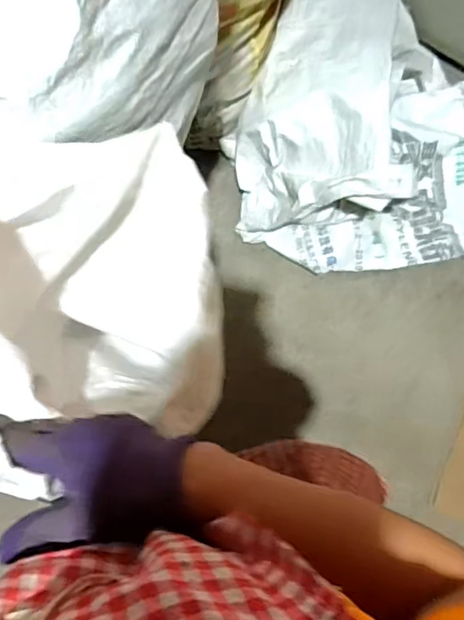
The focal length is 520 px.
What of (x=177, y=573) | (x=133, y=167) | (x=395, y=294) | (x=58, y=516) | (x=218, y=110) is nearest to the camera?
(x=177, y=573)

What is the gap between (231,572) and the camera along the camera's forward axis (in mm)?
235

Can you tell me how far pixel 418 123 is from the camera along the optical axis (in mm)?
1370

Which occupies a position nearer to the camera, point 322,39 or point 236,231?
point 322,39

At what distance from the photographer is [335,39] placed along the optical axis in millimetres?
1139

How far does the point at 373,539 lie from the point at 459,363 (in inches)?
43.10

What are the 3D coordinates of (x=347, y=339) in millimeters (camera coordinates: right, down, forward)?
(273, 76, 1230)

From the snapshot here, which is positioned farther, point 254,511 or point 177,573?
point 254,511

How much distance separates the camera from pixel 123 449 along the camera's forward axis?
1.037 ft

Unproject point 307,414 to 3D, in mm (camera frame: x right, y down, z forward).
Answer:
(180, 252, 1221)

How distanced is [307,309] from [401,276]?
10.34 inches

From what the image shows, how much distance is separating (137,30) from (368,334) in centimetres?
88.9

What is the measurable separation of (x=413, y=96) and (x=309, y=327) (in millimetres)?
636

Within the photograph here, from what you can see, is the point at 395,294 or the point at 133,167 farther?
the point at 395,294

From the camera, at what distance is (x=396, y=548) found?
29.4 cm

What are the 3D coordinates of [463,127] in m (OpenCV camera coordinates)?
(0.570, -0.440, 1.348)

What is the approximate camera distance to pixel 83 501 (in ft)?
1.001

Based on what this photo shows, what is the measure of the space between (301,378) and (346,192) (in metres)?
0.431

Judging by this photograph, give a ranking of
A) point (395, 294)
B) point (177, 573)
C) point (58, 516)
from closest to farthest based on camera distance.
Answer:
point (177, 573)
point (58, 516)
point (395, 294)

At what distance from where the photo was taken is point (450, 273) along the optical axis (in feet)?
4.324

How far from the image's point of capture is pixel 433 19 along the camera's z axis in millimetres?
1315

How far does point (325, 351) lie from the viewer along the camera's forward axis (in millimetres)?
1225

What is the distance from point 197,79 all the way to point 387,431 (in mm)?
846
